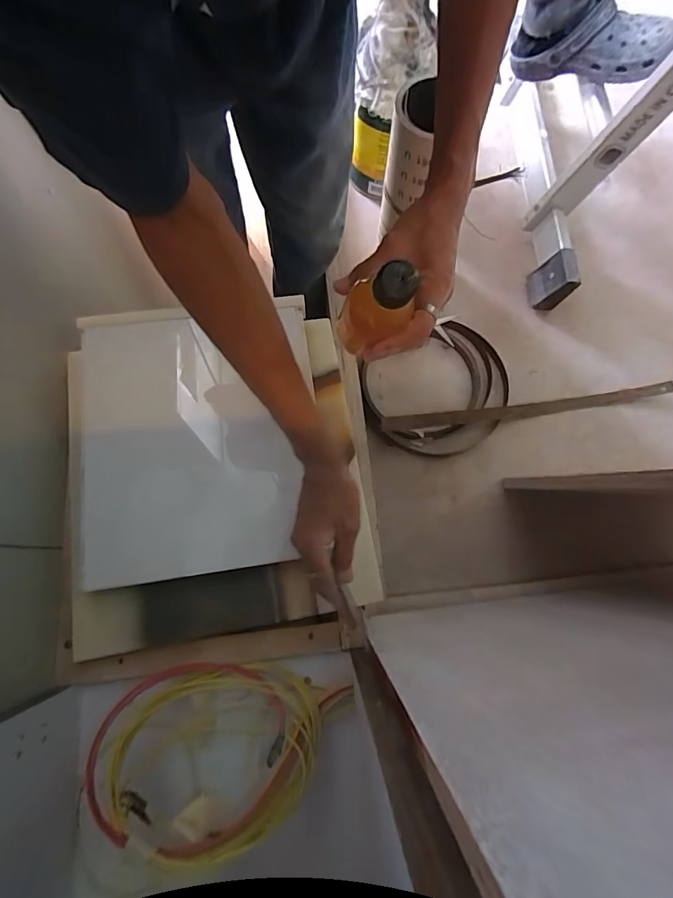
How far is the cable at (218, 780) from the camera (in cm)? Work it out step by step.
Endpoints: (84, 805), (350, 685)
Real size ≈ 28.3 cm
Size in the image = sqrt((350 - 84)^2 + (805 - 685)^2) = 292 px
Focal length ≈ 420 px
Depth = focal length * real size / size in the image = 420 * 28.3 / 292 = 40.7 cm
